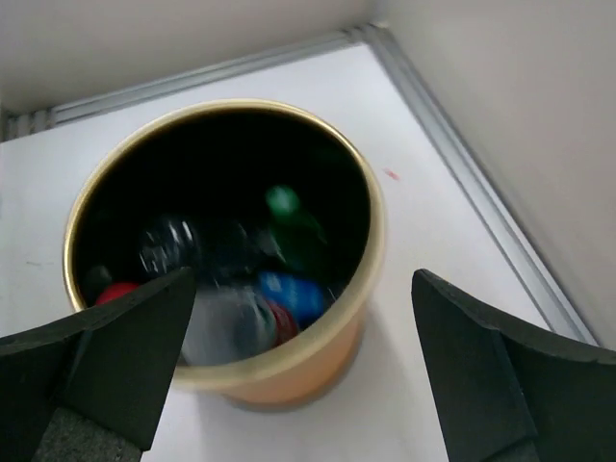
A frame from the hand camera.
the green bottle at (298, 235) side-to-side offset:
left by 1.4 cm
